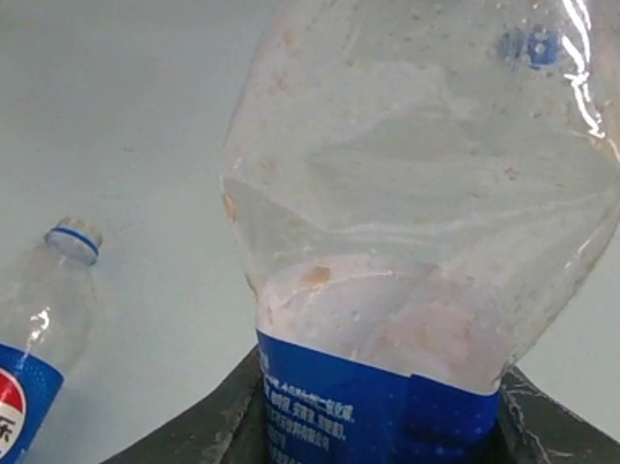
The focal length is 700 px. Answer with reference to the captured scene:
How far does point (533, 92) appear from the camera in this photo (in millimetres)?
89

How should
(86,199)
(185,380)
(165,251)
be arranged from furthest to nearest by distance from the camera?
(86,199)
(165,251)
(185,380)

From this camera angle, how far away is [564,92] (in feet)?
0.29

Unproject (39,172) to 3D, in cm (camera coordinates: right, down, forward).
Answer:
(-18.4, -4.0, 50.6)

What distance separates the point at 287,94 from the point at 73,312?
13.13 inches

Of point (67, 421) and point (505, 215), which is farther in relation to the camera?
point (67, 421)

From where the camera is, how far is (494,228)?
89 millimetres

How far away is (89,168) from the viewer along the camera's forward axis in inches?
19.39

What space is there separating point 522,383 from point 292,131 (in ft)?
0.18

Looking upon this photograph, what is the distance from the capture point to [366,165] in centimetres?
9.5

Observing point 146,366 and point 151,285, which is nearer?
point 146,366

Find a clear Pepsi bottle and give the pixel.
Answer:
(431, 199)

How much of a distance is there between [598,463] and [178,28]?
0.53 m

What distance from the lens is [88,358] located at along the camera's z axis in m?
0.41

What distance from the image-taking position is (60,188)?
49.1 cm

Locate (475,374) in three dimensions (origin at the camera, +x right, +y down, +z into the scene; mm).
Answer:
(22, 19, 91)

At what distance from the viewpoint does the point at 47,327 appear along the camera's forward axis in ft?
1.27

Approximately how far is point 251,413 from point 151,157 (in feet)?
1.31
